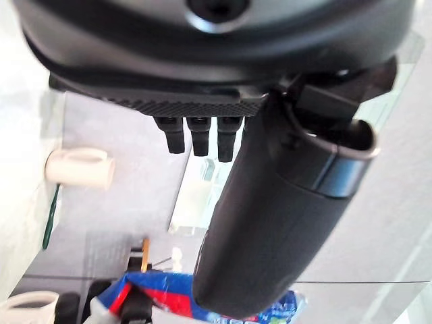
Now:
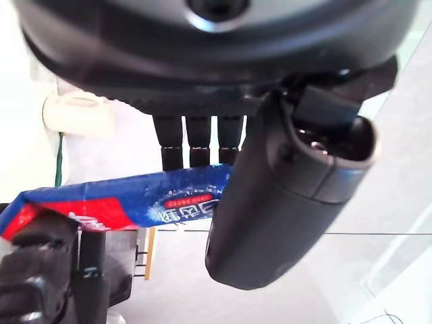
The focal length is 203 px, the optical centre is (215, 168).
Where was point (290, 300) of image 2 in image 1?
out of view
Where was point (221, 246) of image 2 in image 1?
on the gripper
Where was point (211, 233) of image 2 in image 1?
on the gripper
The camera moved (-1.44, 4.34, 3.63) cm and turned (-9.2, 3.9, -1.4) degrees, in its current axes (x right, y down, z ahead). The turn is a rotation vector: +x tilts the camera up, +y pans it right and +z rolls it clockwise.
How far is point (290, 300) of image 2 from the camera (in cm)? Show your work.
Same point in image 1: out of view, so can't triangulate
Depth ≈ 79.6 cm
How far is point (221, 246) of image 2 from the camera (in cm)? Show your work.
Same point in image 1: it moves with the camera, so can't triangulate
Depth ≈ 8.4 cm
